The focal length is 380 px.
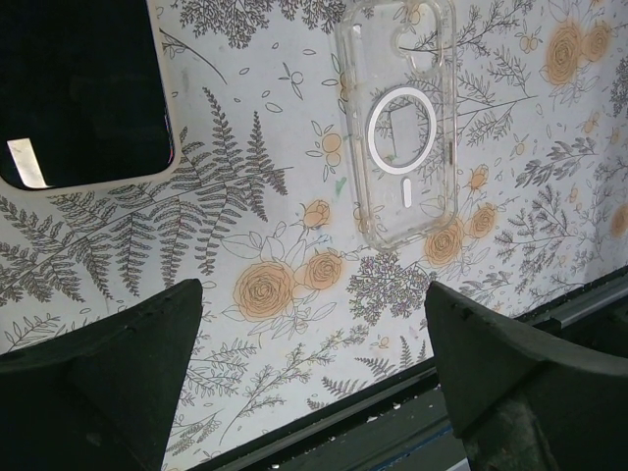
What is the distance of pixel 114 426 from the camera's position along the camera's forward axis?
0.280ft

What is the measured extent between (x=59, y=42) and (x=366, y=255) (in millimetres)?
200

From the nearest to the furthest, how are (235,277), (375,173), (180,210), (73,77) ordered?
(73,77), (180,210), (235,277), (375,173)

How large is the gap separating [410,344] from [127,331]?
0.872ft

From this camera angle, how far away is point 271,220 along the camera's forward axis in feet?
0.742

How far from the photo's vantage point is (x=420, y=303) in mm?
307

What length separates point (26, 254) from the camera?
175 mm

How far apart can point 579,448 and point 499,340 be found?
2.6cm

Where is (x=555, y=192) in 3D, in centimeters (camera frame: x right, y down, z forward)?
(21.8, -4.2, 34.4)

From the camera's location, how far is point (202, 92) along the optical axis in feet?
0.618

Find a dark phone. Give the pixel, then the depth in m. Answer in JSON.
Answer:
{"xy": [78, 88], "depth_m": 0.155}

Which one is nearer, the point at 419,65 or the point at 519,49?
the point at 419,65

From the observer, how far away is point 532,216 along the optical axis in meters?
0.338

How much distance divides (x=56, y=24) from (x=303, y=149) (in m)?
0.124

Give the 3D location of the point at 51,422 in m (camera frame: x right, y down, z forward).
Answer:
(-0.045, 0.032, 0.065)

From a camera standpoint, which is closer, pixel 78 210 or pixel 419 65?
pixel 78 210

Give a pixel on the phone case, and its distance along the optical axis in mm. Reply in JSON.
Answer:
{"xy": [397, 118], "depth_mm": 243}

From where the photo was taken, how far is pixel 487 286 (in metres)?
0.340

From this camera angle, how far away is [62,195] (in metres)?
0.175
